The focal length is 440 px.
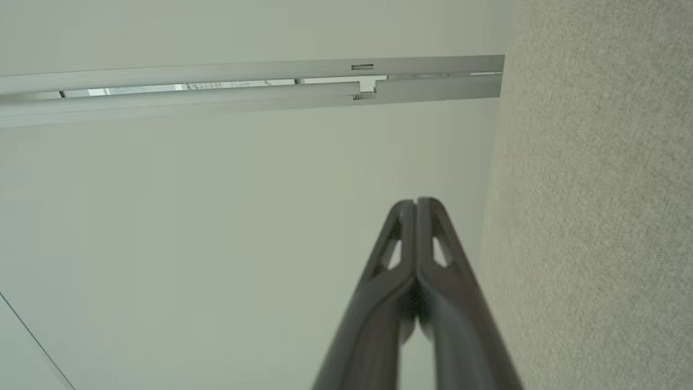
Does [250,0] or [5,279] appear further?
[5,279]

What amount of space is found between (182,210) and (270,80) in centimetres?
28.4

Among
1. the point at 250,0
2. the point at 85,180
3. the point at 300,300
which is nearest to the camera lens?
the point at 250,0

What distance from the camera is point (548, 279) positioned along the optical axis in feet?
0.912

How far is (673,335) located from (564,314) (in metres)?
0.095

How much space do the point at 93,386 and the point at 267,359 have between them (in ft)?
1.339

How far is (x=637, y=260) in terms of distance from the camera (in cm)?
18.5

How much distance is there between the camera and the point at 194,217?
31.32 inches

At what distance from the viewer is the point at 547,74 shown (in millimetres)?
263

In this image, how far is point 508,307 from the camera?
1.217ft

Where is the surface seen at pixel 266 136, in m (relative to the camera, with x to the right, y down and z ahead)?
(-0.123, -0.091, 0.710)

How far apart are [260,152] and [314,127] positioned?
9.8 centimetres

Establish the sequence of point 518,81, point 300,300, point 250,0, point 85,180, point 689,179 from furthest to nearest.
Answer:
point 300,300 > point 85,180 > point 250,0 > point 518,81 > point 689,179

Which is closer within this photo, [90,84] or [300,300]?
[90,84]

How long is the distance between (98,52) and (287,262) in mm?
458

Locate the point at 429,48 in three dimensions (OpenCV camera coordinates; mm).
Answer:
(122, -216, 630)

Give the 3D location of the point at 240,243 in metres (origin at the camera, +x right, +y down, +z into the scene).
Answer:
(-0.188, 0.089, 0.830)

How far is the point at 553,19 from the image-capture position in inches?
9.83

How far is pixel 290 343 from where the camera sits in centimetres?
99.1

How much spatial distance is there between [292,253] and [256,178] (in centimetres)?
17.1

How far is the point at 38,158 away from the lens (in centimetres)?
72.9

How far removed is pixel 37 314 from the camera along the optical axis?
0.933 m
